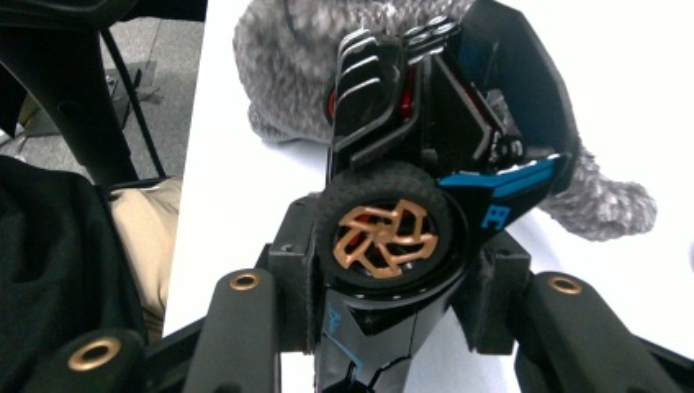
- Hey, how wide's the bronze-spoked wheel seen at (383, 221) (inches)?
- 1 inch
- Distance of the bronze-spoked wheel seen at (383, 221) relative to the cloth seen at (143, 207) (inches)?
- 12 inches
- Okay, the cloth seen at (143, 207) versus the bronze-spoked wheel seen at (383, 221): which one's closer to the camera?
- the bronze-spoked wheel
